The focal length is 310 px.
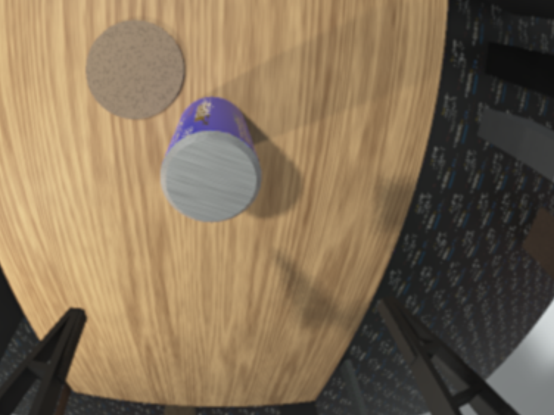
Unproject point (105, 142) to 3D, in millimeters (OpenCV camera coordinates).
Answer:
(-174, -67, 278)

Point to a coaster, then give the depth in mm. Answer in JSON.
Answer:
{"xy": [134, 69], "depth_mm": 245}

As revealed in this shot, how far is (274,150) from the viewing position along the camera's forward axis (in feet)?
1.047

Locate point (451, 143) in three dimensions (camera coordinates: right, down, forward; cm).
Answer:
(89.9, -29.8, 139.5)

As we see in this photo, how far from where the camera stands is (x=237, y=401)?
0.612 meters

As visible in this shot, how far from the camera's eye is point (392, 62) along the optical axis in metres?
0.291

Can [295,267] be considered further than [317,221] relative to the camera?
Yes

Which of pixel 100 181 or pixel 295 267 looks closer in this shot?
pixel 100 181

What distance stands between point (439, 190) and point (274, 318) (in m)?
1.408

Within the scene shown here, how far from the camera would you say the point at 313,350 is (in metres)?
0.531

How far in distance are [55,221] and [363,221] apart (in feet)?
1.275

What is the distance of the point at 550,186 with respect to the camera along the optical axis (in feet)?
5.808

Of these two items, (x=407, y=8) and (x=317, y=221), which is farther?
(x=317, y=221)

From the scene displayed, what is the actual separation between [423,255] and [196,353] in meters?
1.642

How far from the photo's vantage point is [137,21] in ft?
0.731

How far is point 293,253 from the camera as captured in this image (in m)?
0.396

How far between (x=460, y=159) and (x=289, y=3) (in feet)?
5.092

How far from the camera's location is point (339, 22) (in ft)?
0.860

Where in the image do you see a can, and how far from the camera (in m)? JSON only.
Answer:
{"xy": [211, 162], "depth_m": 0.185}
